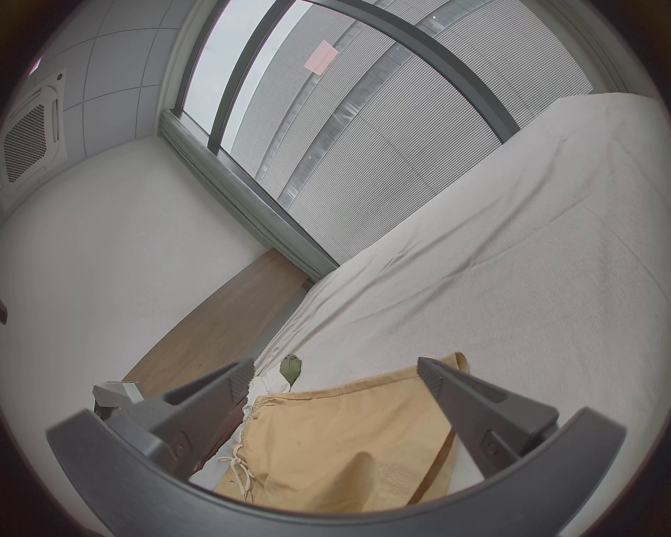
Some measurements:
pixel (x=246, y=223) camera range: 55.0 inches.
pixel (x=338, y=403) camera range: 10.2 inches.
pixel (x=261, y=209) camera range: 49.0 inches.
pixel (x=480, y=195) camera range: 15.3 inches.
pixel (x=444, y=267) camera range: 12.5 inches.
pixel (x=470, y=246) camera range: 11.5 inches.
